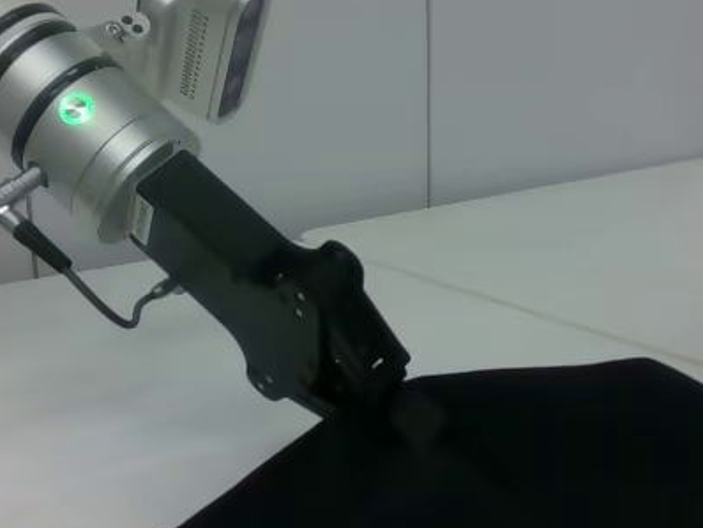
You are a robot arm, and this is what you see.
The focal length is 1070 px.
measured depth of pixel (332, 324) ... 0.421 m
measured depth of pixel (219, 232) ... 0.428 m
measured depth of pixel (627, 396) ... 0.532 m
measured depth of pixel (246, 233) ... 0.430 m
